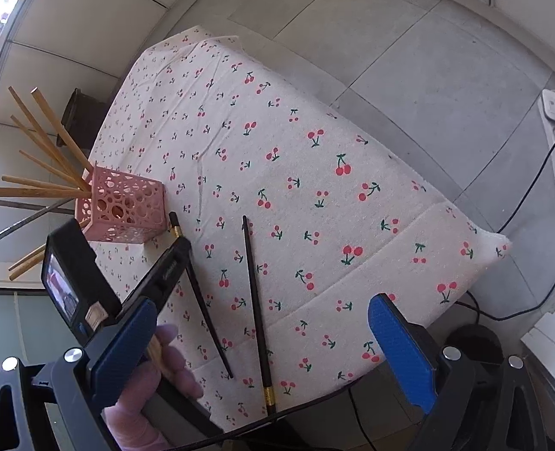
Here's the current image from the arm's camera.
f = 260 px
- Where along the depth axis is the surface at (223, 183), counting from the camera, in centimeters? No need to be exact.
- 26 centimeters
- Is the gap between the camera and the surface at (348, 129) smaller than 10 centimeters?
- no
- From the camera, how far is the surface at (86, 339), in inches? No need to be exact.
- 6 inches
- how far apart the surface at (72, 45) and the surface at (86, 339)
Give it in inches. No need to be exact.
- 49 inches
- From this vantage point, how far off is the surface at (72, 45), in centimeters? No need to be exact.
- 66 centimeters
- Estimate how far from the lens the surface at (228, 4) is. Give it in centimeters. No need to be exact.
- 72 centimeters
